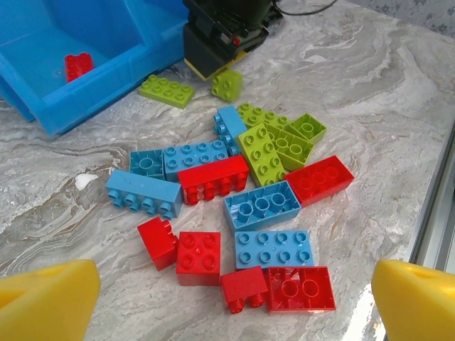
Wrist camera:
1. Assuming the red lego at x=200, y=248 stays put, should the adjoining light blue brick at x=136, y=192 be carried down or up in the picture to reach it?
down
2. Quick check: is the red lego at x=200, y=248 narrow enough for fingers that open to 50 millimetres? Reply YES or NO.
YES.
3. Picture the camera frozen in place: which way must the adjoining light blue brick at x=136, y=192 move to reach the horizontal centre of the image?
right
